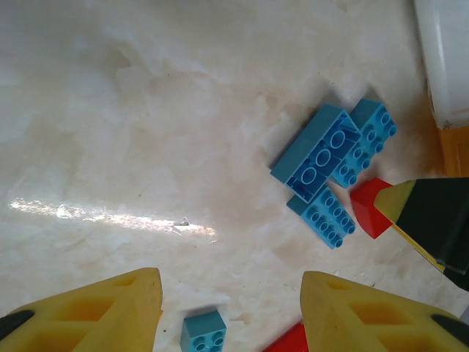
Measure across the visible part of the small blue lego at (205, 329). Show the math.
Actual size ≈ 3.6 cm
Edge pixels: (182, 329), (226, 329)
Size in the image = 226 - 182 = 44 px
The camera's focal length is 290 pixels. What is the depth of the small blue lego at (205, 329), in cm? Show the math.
Distance = focal length * actual size / size in the image = 290 * 3.6 / 44 = 23.7 cm
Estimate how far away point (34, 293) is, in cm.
17.3
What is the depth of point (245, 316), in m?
0.272
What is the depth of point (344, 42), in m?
0.197
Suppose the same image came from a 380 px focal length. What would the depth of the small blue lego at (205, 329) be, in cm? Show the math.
Distance = focal length * actual size / size in the image = 380 * 3.6 / 44 = 31.1 cm
